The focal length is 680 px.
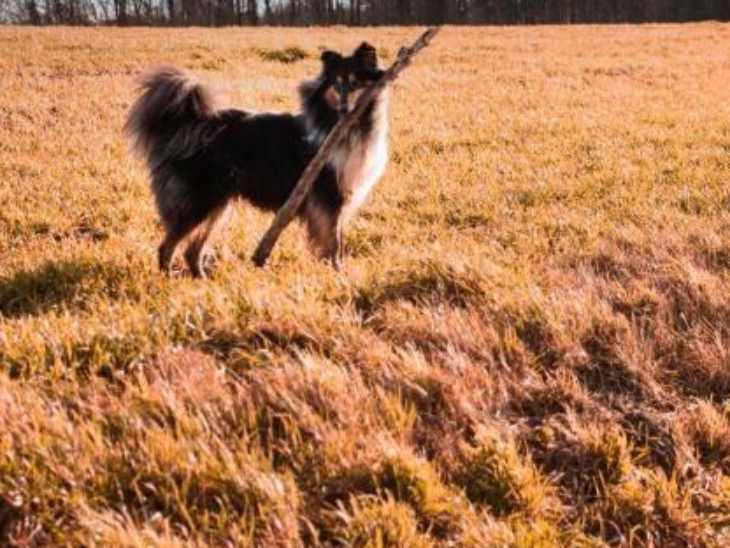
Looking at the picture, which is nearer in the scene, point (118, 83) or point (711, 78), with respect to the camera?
point (118, 83)

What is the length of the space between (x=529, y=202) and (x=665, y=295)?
12.3ft

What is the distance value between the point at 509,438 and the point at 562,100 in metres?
14.9

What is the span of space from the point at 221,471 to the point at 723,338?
2833 millimetres

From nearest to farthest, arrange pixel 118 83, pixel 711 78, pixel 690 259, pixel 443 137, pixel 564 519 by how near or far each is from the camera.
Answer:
1. pixel 564 519
2. pixel 690 259
3. pixel 443 137
4. pixel 118 83
5. pixel 711 78

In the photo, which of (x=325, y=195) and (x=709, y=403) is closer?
(x=709, y=403)

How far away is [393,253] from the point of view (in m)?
5.36

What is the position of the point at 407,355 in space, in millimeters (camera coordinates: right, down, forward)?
(205, 391, 3250)

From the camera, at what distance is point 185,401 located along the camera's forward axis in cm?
277

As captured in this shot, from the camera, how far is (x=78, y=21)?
68.5 metres

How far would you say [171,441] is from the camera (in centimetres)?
242

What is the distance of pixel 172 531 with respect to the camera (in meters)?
2.14

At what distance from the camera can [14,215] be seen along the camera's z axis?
21.4 feet

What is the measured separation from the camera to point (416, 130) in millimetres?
12418

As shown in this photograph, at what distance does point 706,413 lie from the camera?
2.98 metres

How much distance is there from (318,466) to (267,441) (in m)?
0.24

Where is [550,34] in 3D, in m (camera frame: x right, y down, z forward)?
(9.50, -12.31, 34.96)

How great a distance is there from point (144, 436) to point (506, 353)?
5.99 feet

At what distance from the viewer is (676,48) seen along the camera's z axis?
2794cm

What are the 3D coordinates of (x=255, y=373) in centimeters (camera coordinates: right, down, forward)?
(-49, 44, 300)

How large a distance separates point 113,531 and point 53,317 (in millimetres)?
1928

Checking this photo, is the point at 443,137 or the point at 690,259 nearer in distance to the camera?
the point at 690,259

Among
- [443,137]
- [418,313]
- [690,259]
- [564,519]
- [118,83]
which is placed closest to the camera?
[564,519]
